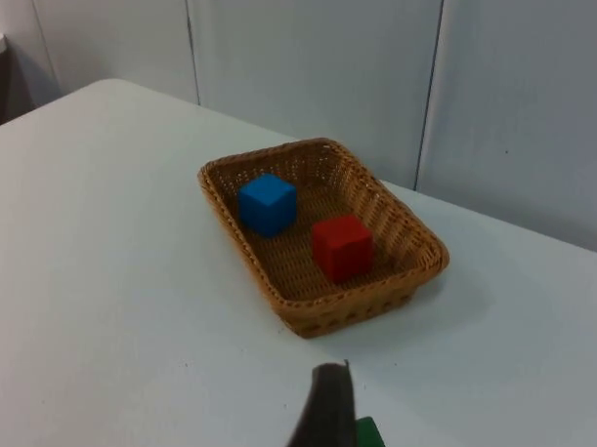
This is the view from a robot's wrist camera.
the green cube at 375,443 camera range - 44.8 cm.
the basket at 320,309 depth from viewpoint - 54.1 cm.
point 69,175 distance from lens - 84.7 cm.
point 170,45 distance from lens - 97.3 cm.
point 342,90 vs point 37,71 farther - Point 37,71.
